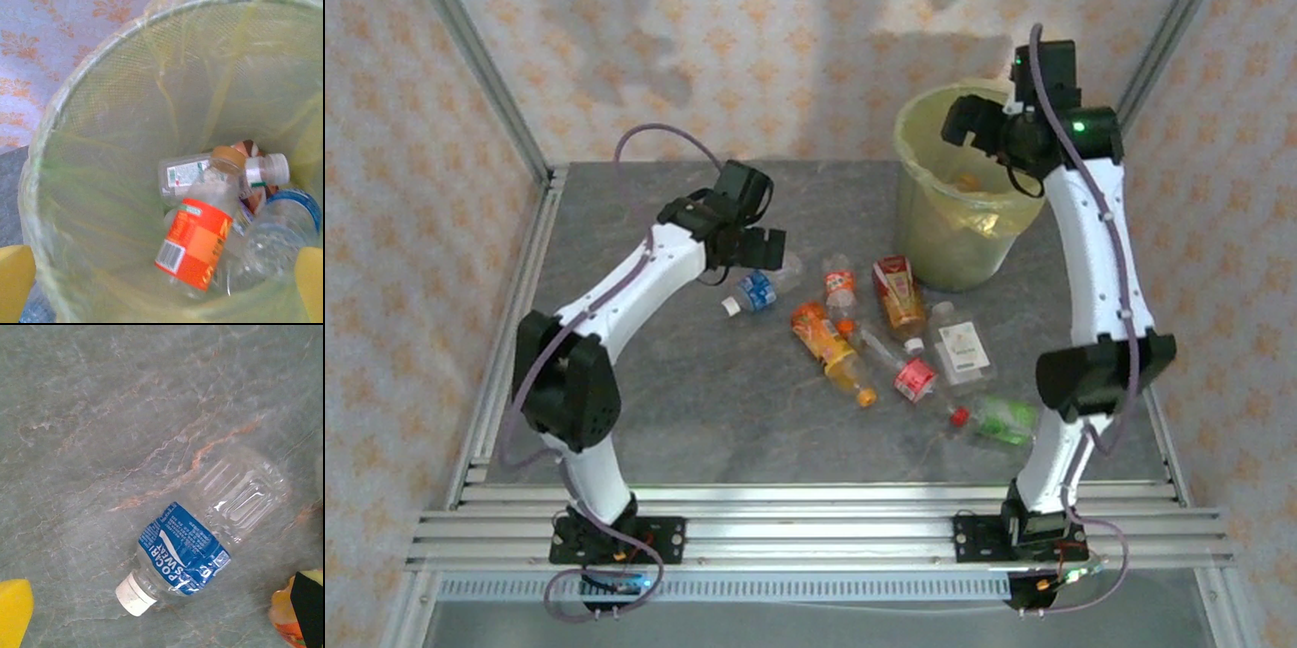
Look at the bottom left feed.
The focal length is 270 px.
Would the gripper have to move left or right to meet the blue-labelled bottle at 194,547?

right

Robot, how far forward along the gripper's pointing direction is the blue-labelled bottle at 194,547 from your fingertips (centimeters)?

9

